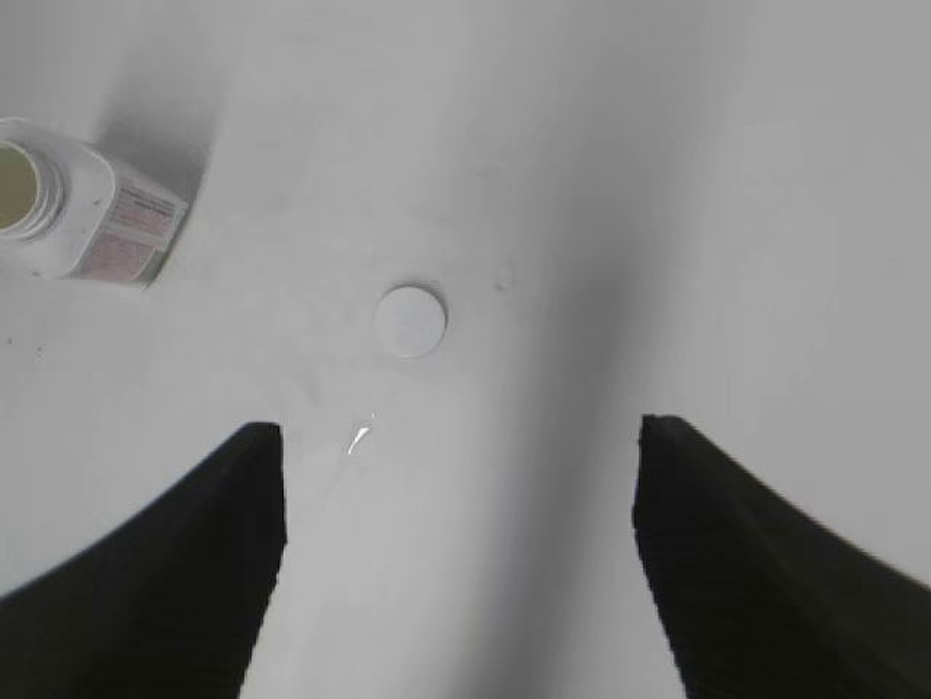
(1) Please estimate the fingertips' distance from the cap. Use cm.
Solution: Around 27.1 cm.
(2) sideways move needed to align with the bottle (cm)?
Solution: 14.9 cm to the left.
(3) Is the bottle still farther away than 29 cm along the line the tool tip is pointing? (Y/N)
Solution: N.
